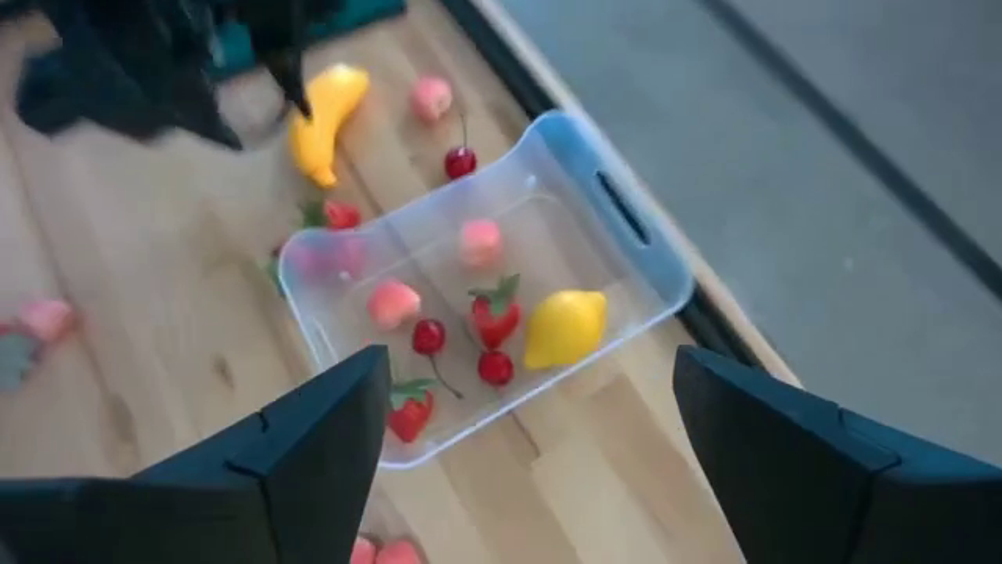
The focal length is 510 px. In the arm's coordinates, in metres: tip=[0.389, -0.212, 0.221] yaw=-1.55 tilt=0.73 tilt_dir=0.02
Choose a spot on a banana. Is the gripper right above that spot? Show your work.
Banana: pixel (326, 116)
Where the gripper would land: (518, 443)
Offset right in the image ≈ -0.136 m
Offset up in the image ≈ 0.219 m
Image right, in the arm's axes = (cos(yaw), sin(yaw)) = (cos(-1.55), sin(-1.55)) = (0.021, -1.000)
Image up, in the arm's axes = (-sin(yaw), cos(yaw)) = (1.000, 0.021)
Move = offset right * image right + offset up * image up = -0.136 * (0.021, -1.000) + 0.219 * (1.000, 0.021) = (0.216, 0.141) m
Target = tip + move = (0.389, -0.212) + (0.216, 0.141) = (0.605, -0.071) m
Length of the move = sqrt(0.216^2 + 0.141^2) = 0.258 m
Lined up (within 0.02 m)? 0.258 >= 0.02, so no
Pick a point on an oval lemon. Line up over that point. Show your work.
Oval lemon: pixel (565, 328)
Where the gripper would land: (518, 443)
Offset right in the image ≈ 0.027 m
Offset up in the image ≈ 0.062 m
Image right, in the arm's axes = (cos(yaw), sin(yaw)) = (cos(-1.55), sin(-1.55)) = (0.021, -1.000)
Image up, in the arm's axes = (-sin(yaw), cos(yaw)) = (1.000, 0.021)
Move = offset right * image right + offset up * image up = 0.027 * (0.021, -1.000) + 0.062 * (1.000, 0.021) = (0.063, -0.026) m
Target = tip + move = (0.389, -0.212) + (0.063, -0.026) = (0.452, -0.238) m
Length of the move = sqrt(0.063^2 + (-0.026)^2) = 0.068 m
Already lined up (within 0.02 m)? 0.068 >= 0.02, so no
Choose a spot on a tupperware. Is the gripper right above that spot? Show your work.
Tupperware: pixel (617, 220)
Where the gripper would land: (518, 443)
Offset right in the image ≈ 0.064 m
Offset up in the image ≈ 0.135 m
Image right, in the arm's axes = (cos(yaw), sin(yaw)) = (cos(-1.55), sin(-1.55)) = (0.021, -1.000)
Image up, in the arm's axes = (-sin(yaw), cos(yaw)) = (1.000, 0.021)
Move = offset right * image right + offset up * image up = 0.064 * (0.021, -1.000) + 0.135 * (1.000, 0.021) = (0.136, -0.061) m
Target = tip + move = (0.389, -0.212) + (0.136, -0.061) = (0.525, -0.273) m
Length of the move = sqrt(0.136^2 + (-0.061)^2) = 0.149 m
Lined up (within 0.02 m)? 0.149 >= 0.02, so no
